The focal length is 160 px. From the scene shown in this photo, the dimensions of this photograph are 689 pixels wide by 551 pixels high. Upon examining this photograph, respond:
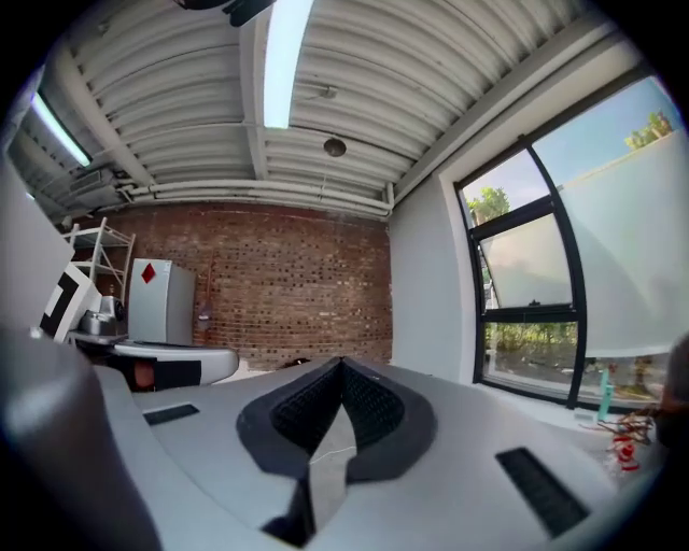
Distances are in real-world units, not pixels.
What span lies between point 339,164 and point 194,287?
2368 mm

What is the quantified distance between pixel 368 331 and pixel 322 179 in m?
2.19

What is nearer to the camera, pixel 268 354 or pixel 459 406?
pixel 459 406

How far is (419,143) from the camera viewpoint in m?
1.42

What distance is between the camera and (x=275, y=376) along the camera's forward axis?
7.5 centimetres

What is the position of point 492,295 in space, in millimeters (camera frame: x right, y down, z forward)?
(1574, 192, 1369)

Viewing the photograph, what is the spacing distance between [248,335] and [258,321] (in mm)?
215

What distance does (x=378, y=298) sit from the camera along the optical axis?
2265mm

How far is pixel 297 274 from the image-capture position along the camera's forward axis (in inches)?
78.84

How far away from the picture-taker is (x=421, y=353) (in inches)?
64.97

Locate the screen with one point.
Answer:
(635,270)

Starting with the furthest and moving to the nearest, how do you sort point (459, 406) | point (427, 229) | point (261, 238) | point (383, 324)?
point (383, 324) → point (261, 238) → point (427, 229) → point (459, 406)

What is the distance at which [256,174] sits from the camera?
1.68 meters

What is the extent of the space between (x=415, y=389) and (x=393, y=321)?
2373mm

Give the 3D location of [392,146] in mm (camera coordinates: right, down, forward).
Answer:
(543, -1466, 1502)

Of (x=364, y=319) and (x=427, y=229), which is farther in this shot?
(x=364, y=319)

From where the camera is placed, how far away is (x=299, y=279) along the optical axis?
200.1 cm

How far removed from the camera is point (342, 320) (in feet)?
6.77
